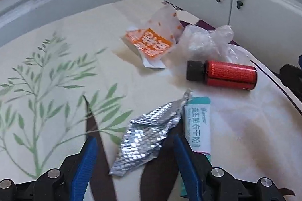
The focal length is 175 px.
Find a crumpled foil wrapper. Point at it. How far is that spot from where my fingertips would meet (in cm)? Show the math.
Where the fingertips would meet: at (134, 141), depth ~ 13.1 cm
Crumpled foil wrapper: at (147, 135), depth ~ 12.5 cm
Forward = object depth - fingertip depth = 12.5 - 13.1 = -0.6 cm
Right of the fingertips ~ 0.9 cm
Down from the fingertips ~ -0.6 cm
Straight-line distance = sqrt(forward**2 + right**2 + down**2) = sqrt((-0.6)**2 + 0.9**2 + (-0.6)**2) = 1.2 cm
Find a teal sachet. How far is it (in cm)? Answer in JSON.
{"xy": [198, 126], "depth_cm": 12.7}
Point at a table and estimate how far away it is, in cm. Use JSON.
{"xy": [18, 121], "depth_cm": 15.8}
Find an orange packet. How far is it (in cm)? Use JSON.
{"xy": [150, 44], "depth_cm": 19.1}
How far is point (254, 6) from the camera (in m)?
0.395
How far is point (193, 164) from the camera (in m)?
0.083
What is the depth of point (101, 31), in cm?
26.9
